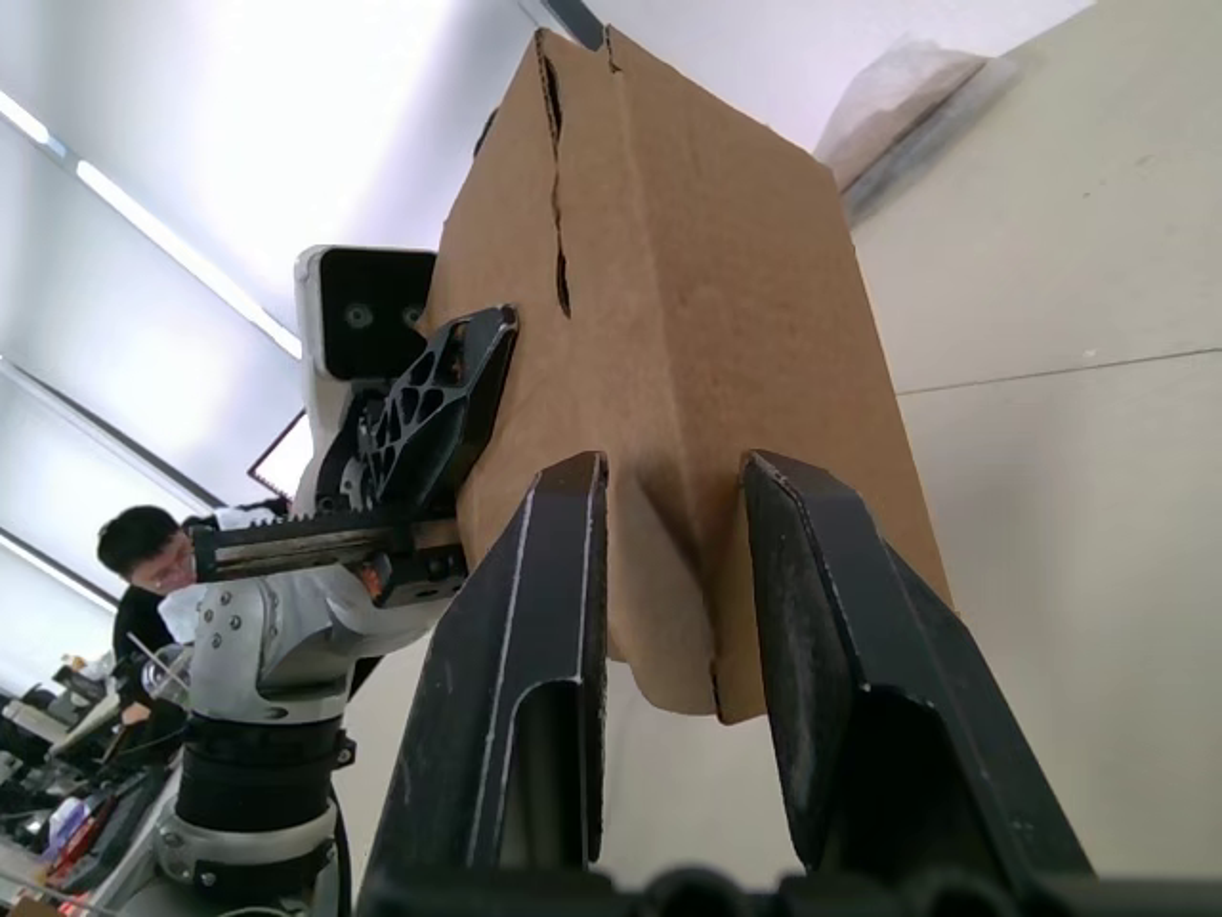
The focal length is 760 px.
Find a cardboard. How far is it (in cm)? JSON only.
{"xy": [669, 247], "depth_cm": 10.9}
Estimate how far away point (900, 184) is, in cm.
59.5
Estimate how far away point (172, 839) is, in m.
0.28
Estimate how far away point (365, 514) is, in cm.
17.4
